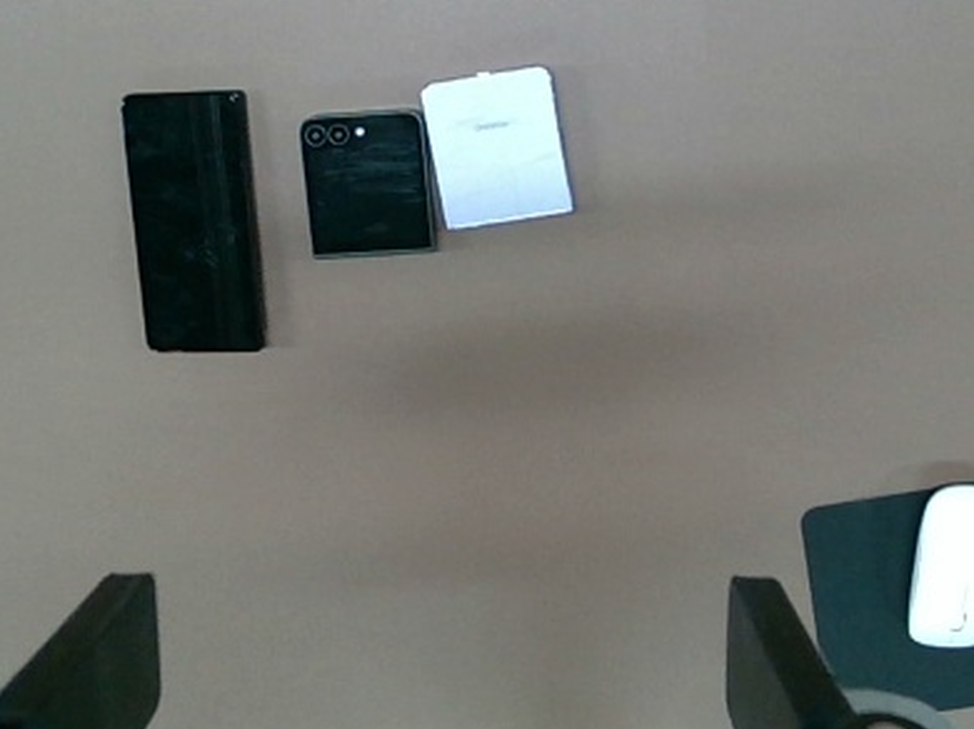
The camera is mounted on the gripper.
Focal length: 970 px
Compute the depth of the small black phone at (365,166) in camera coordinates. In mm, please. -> About 557 millimeters.
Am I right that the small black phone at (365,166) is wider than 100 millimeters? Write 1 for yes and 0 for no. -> 0
